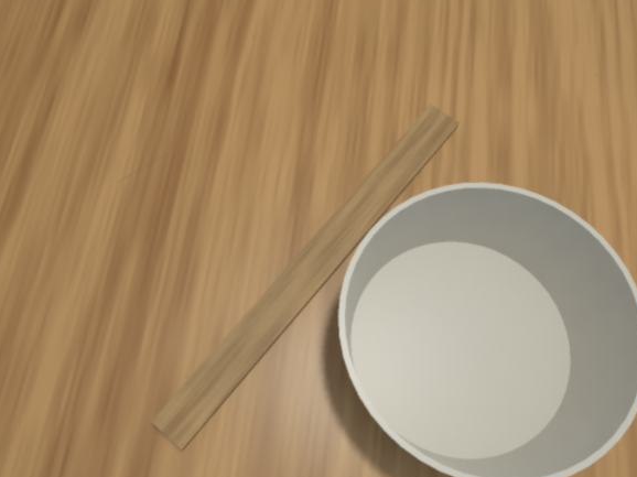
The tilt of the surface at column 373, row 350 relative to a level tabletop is 0 deg.
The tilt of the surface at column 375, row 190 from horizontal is 0 deg.
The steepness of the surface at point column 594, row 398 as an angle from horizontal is 82 deg.
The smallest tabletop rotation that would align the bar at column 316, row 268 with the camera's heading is 35 deg.
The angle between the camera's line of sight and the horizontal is 68 deg.
